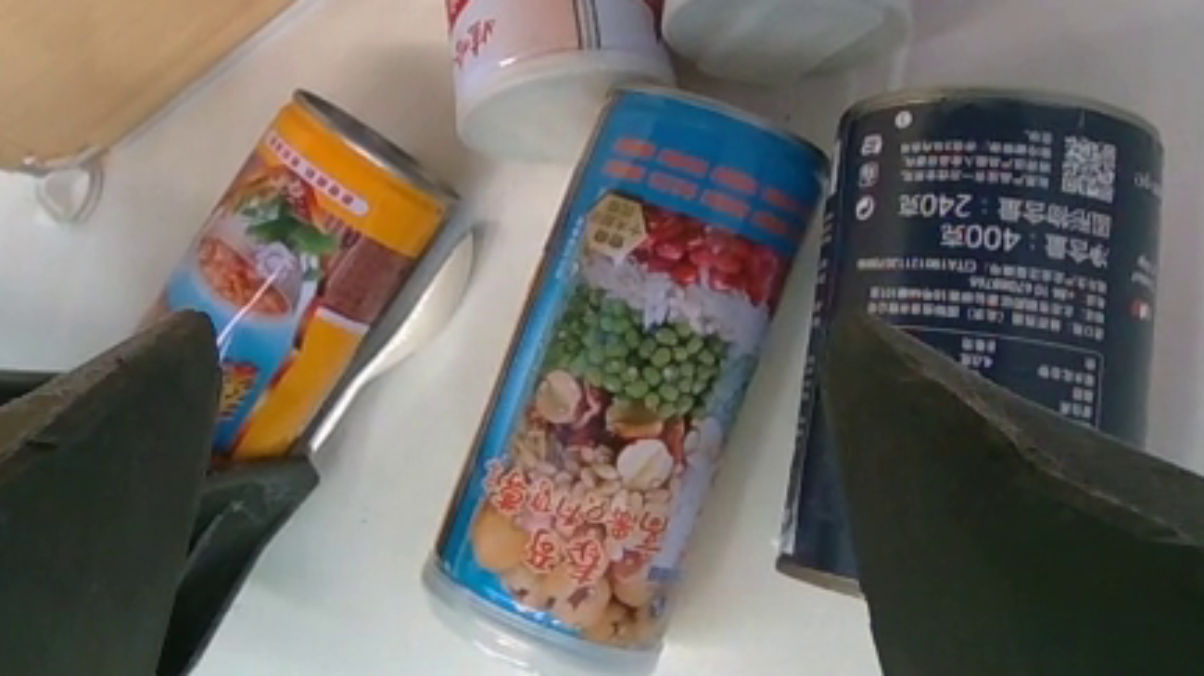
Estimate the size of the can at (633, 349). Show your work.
True span ≈ 14.2 cm
Opposite edges: (522, 664), (719, 108)
Span in pixels = √((719 - 522)² + (664 - 108)²) = 590 px
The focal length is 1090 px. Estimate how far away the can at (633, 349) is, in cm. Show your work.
Depth = focal length · true span / span in pixels = 1090 · 14.2 / 590 = 26.2 cm
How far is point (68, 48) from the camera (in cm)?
39.8
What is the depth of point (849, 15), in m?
0.274
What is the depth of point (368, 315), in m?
0.329
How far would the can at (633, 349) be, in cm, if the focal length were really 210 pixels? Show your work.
Depth = focal length · true span / span in pixels = 210 · 14.2 / 590 = 5.1 cm
